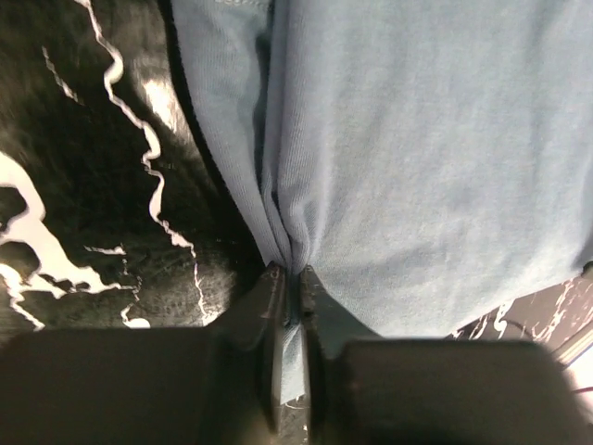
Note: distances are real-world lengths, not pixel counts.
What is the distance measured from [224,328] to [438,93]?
12.9 centimetres

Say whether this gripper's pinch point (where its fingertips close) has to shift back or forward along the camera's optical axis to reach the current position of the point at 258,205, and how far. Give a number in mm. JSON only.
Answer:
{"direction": "back", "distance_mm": 20}

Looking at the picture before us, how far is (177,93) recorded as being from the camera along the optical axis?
0.353 feet

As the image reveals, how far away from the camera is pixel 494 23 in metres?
0.149

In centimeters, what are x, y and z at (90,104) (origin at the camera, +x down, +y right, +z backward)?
(-3.3, -5.6, -9.7)

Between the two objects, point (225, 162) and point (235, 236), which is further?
point (235, 236)

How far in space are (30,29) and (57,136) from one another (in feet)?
0.083

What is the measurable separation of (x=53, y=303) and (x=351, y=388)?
0.392 feet

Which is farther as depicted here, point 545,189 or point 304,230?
point 545,189

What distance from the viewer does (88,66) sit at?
0.093 m

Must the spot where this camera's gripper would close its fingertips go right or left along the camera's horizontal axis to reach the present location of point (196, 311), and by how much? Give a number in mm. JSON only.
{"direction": "left", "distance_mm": 39}

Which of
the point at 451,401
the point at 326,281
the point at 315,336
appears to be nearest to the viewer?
the point at 451,401

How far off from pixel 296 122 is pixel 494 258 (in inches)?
6.09

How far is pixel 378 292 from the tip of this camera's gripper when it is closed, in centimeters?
5.2

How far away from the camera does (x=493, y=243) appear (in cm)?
20.6

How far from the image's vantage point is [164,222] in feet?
0.405

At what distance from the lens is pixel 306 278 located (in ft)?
0.399

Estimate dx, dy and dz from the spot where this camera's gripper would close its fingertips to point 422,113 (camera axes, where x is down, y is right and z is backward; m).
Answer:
(-0.066, 0.054, -0.001)

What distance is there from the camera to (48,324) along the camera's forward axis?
11.8 cm

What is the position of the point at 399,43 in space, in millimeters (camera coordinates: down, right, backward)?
(-66, 37, -130)

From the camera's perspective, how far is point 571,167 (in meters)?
0.209

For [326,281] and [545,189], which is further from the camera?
[545,189]

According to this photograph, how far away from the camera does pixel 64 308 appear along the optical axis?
4.64 inches

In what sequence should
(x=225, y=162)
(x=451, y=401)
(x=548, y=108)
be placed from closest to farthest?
(x=451, y=401) < (x=225, y=162) < (x=548, y=108)

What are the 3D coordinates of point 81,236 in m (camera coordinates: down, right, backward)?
(0.003, -0.067, -0.111)

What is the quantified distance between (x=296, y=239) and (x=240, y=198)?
27 millimetres

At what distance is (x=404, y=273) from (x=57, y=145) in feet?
0.503
